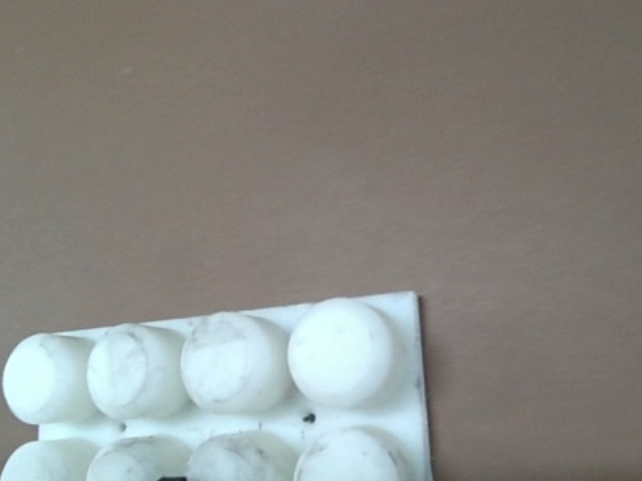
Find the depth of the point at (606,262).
about 14.7 cm

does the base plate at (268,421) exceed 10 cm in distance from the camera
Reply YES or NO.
YES

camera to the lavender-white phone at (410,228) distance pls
This photo doesn't show any lavender-white phone.

